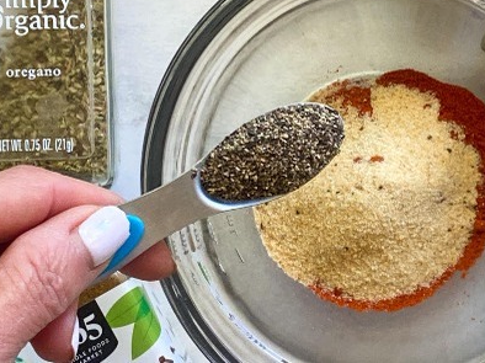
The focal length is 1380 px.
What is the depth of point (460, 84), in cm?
40.9
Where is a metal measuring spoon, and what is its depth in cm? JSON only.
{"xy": [223, 181], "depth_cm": 36.1}
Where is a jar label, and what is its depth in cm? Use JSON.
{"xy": [38, 52], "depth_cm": 40.3}
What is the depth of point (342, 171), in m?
0.393
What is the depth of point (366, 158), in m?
0.394
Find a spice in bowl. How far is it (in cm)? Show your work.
Pixel: (393, 195)
Edge pixels: (314, 291), (474, 96)
Apparent size = sqrt((474 - 314)^2 + (291 - 96)^2) = 252 px
True size: about 7.3 cm
Distance = focal length * true size / apparent size = 1380 * 7.3 / 252 = 40.0 cm
